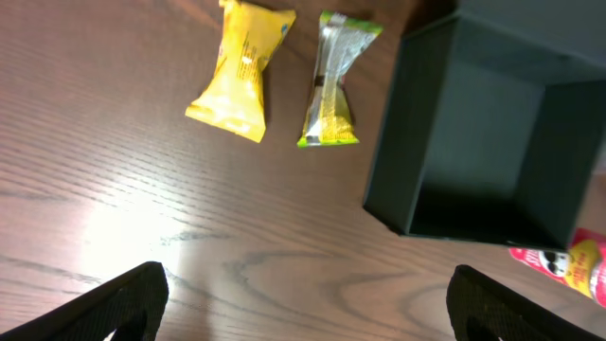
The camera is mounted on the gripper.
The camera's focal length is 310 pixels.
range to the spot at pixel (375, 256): 35.1 centimeters.
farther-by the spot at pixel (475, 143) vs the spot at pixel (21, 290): 8.0 centimeters.
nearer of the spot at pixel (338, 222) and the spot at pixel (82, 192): The spot at pixel (82, 192).
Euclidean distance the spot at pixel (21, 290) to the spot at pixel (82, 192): 10.4 centimeters.
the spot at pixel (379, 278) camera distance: 35.8 centimeters.
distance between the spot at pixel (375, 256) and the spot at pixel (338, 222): 6.4 centimeters.
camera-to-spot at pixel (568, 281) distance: 33.5 centimeters.
